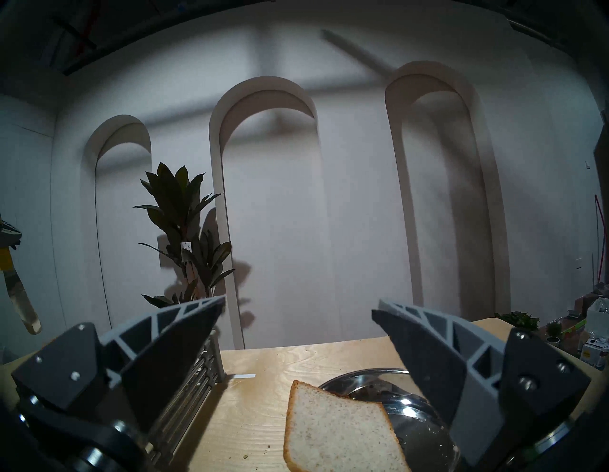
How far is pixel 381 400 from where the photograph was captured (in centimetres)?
26.2

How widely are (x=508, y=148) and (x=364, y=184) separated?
3.924ft

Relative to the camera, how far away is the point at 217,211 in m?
1.641

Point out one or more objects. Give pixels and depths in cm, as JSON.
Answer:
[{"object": "steel dish", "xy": [424, 425], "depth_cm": 22.2}]

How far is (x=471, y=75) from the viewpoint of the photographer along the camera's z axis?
1.505 meters

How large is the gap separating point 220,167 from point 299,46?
1112mm

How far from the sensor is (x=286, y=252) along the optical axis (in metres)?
1.779

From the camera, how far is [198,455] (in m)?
0.213

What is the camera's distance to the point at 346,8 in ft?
5.142

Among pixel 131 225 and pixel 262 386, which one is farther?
pixel 131 225

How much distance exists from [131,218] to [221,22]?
183.7 cm

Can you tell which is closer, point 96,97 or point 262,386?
point 262,386

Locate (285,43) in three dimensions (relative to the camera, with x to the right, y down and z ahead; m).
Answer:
(-0.127, -1.480, 1.592)

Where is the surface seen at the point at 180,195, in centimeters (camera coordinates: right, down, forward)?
(-74.5, -25.2, 137.2)

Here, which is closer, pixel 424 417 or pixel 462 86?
pixel 424 417

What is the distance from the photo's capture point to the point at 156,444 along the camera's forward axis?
7.34 inches

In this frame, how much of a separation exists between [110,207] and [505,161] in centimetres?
327.0

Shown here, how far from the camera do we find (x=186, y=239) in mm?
1488
